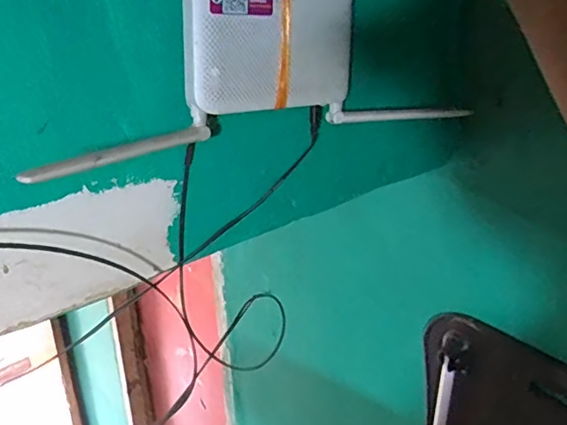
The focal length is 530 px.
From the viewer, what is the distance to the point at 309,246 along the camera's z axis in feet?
3.329

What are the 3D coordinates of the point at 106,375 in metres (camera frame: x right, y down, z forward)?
(-0.887, 0.817, 2.592)

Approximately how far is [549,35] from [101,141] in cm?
30.3

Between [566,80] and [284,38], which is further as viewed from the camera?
[284,38]

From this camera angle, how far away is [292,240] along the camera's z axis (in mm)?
1054

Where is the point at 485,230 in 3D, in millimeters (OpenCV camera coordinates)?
(257, 22, 736)

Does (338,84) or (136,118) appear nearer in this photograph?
(136,118)

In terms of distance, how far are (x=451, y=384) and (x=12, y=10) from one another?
0.719 metres

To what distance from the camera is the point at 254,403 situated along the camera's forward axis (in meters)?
1.343

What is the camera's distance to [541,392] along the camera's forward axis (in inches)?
28.20

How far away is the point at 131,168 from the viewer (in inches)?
16.63

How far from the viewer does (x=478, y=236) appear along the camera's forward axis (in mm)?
749

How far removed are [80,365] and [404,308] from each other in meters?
2.248

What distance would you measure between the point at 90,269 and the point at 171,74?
0.173 metres

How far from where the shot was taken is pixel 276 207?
0.539 m

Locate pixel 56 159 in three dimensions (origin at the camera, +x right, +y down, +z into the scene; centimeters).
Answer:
(-17.0, -4.0, 37.7)

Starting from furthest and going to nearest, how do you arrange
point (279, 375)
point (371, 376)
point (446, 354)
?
point (279, 375) > point (371, 376) > point (446, 354)

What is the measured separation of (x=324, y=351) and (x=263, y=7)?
78.2cm

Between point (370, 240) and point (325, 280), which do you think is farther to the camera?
point (325, 280)

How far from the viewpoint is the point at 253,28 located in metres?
0.417

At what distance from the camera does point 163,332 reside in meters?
2.105

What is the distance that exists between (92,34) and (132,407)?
2.257 meters

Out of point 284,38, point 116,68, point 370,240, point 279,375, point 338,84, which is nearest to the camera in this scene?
point 116,68
